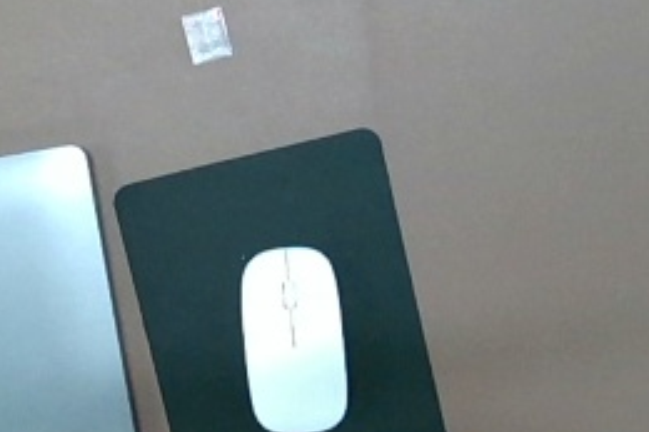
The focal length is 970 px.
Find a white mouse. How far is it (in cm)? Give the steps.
Position in the image: (293, 328)
Edge pixels: (246, 345), (341, 337)
Span in the image = √((341 − 246)² + (345 − 337)²) = 95 px
Real span ≈ 5.6 cm
Depth = focal length × real span ÷ span in the image = 970 × 5.6 ÷ 95 = 57.2 cm
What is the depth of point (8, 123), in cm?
58.5
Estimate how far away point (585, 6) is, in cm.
55.6
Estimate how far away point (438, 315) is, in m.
0.578
